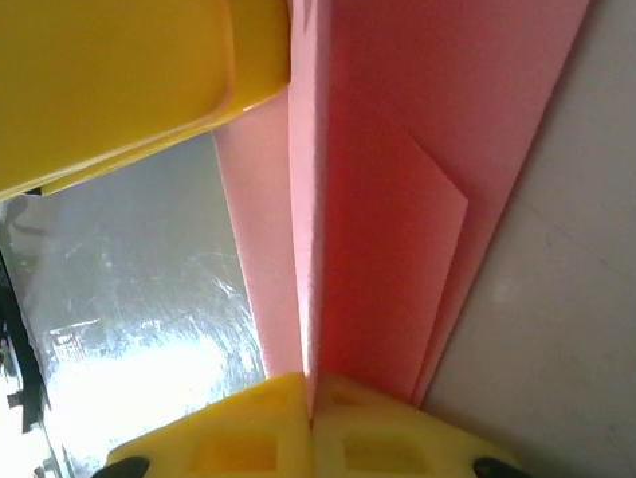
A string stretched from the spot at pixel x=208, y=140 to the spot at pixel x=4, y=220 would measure 30 cm.
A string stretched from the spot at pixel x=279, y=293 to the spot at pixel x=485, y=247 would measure 5 cm.
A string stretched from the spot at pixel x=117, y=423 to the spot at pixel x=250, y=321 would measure 13 cm.
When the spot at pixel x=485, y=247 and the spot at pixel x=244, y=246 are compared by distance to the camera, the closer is the spot at pixel x=485, y=247.
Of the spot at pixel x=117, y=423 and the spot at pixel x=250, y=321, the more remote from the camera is the spot at pixel x=117, y=423.
